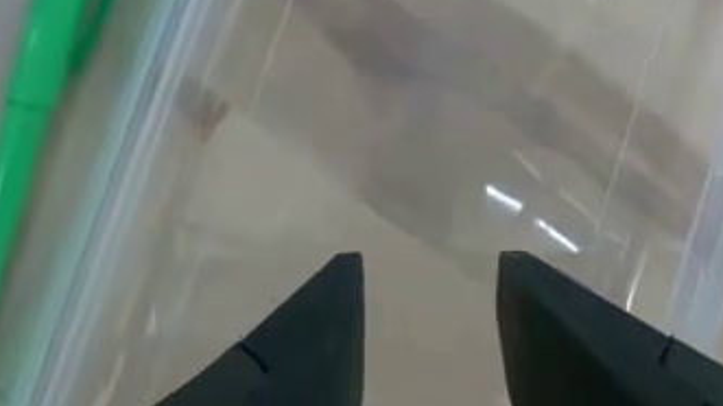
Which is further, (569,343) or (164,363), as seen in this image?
(164,363)

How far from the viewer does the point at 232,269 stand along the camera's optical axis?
170 millimetres

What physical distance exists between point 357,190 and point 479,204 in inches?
1.16

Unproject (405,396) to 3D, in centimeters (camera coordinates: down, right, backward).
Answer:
(4.5, 1.0, -16.7)

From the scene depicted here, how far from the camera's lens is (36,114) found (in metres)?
0.166

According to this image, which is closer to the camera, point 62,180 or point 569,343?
point 569,343

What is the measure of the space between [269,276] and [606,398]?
0.110 metres

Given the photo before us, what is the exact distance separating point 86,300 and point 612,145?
5.15 inches

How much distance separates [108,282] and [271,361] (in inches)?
4.41

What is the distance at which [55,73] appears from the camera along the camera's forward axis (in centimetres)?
16.4

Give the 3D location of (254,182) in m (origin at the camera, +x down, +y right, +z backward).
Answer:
(-0.005, -0.025, -0.171)

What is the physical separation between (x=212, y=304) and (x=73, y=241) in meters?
0.037

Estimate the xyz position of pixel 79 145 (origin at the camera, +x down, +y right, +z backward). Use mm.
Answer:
(-14, -68, -172)

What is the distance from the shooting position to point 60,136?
172 millimetres

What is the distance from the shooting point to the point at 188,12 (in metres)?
0.174

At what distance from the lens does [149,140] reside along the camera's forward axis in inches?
6.78

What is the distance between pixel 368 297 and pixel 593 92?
7.3 cm

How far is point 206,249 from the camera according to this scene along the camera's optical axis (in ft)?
0.560

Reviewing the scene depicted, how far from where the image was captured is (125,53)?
0.173 metres

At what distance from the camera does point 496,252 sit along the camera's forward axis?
6.66 inches

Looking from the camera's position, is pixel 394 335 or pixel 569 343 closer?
pixel 569 343
